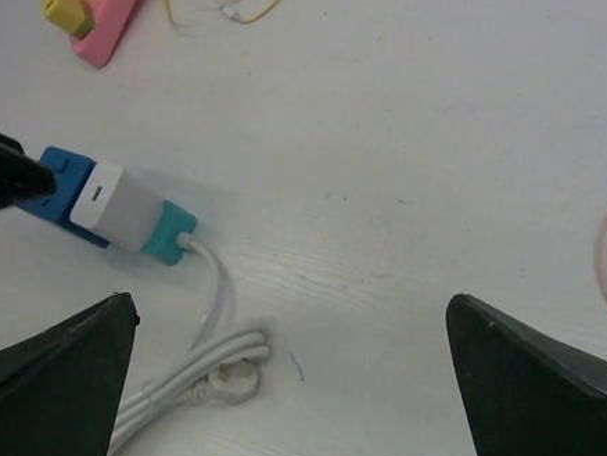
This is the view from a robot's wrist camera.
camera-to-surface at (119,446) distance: 42.2cm
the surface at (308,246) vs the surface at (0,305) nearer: the surface at (308,246)
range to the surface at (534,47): 40.8cm
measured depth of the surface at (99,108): 57.6cm
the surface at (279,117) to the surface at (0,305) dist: 33.3cm
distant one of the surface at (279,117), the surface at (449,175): the surface at (279,117)
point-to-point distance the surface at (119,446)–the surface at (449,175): 32.9cm
